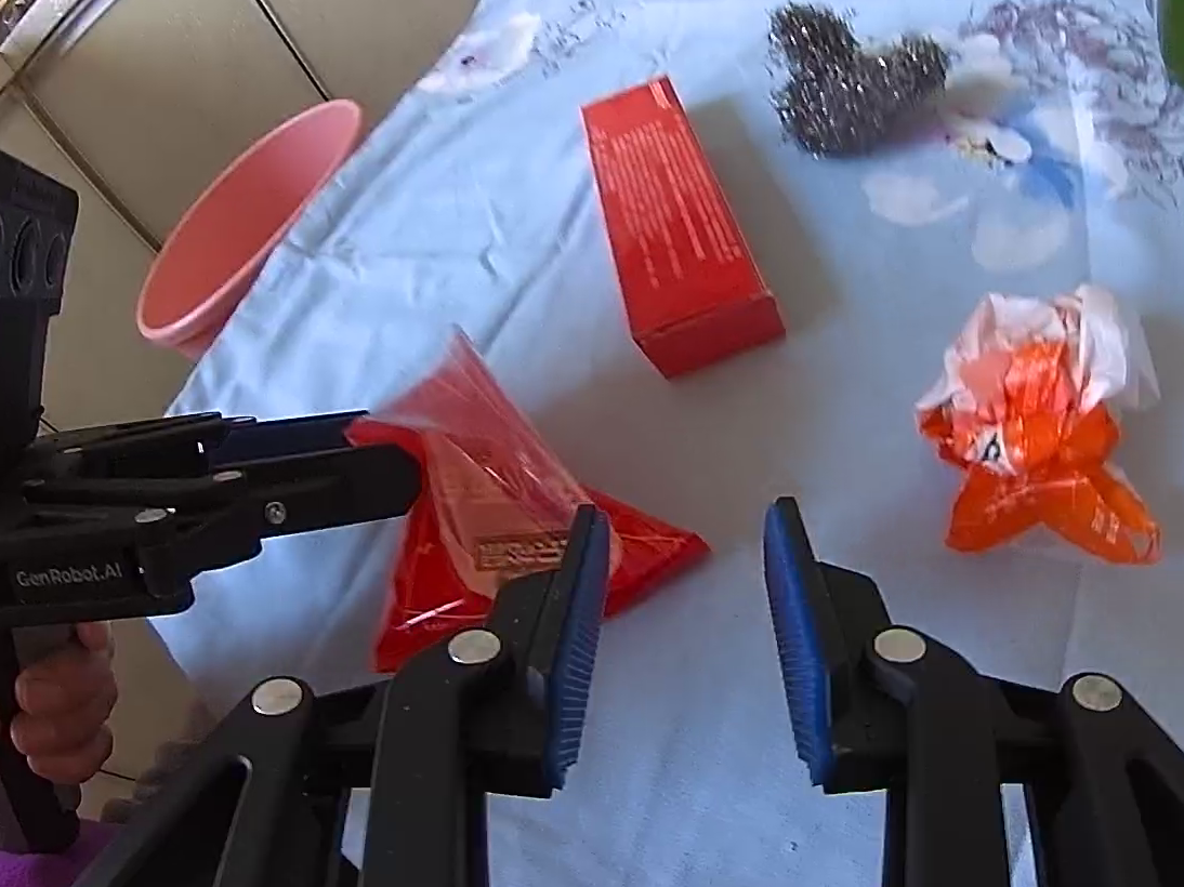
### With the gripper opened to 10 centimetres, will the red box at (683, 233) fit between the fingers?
yes

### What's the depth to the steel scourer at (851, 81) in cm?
22.0

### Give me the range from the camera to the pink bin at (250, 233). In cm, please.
47.0

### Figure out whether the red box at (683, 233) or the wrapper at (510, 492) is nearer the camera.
wrapper

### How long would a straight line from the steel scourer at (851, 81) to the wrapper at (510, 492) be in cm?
17.8

